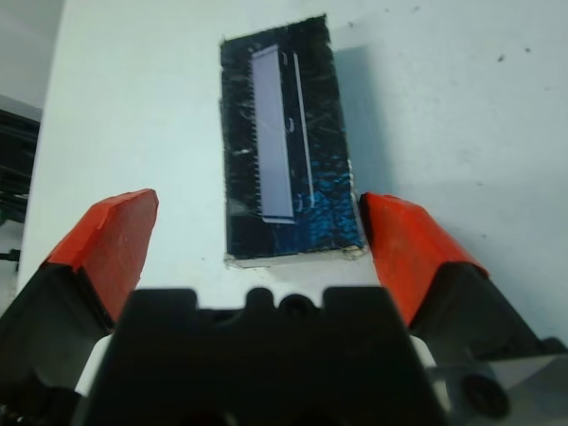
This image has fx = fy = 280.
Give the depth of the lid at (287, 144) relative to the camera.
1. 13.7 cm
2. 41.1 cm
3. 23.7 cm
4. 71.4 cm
1.
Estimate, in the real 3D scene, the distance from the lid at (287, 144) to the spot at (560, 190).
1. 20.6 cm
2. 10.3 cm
2.
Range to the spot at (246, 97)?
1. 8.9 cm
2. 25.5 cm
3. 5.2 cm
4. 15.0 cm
4.
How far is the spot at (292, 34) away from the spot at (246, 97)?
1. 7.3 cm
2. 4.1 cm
2.
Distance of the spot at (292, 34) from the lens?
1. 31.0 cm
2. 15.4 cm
2.
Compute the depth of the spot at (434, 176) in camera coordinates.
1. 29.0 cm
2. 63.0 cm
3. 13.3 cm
3.
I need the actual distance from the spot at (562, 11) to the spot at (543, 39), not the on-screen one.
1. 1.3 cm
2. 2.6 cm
1.
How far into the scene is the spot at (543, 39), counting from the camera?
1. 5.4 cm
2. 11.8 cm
2.
